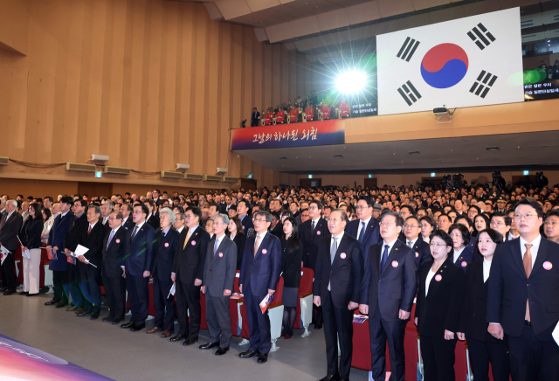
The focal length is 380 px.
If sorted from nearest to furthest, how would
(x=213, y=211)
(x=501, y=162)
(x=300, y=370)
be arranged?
(x=300, y=370) < (x=213, y=211) < (x=501, y=162)

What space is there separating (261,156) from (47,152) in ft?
28.0

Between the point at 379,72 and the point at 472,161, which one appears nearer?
the point at 379,72

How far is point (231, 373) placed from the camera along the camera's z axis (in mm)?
3469

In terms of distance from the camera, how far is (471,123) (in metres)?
11.4

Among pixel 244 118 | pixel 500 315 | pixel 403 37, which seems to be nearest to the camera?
pixel 500 315

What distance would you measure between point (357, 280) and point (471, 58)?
31.4ft

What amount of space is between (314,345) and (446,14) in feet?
53.9

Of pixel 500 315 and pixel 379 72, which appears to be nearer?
pixel 500 315

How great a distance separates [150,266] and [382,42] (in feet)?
33.0

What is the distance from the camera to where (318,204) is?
5.23 m

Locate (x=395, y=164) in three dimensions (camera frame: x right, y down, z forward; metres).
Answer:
(5.12, -1.14, 16.64)

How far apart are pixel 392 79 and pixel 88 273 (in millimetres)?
9945

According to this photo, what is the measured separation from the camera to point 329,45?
63.5 ft

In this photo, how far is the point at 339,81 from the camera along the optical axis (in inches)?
648

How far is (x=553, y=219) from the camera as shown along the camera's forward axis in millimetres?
3596

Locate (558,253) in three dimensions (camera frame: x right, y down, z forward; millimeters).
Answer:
(1732, 393, 2332)

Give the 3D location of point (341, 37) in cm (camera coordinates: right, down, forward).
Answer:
(302, -752, 1844)

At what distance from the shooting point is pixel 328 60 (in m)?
21.0

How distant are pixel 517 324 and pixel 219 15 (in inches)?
671

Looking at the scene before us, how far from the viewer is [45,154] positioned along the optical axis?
38.7ft

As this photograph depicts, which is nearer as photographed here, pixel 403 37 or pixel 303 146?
pixel 403 37

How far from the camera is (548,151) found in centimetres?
1276
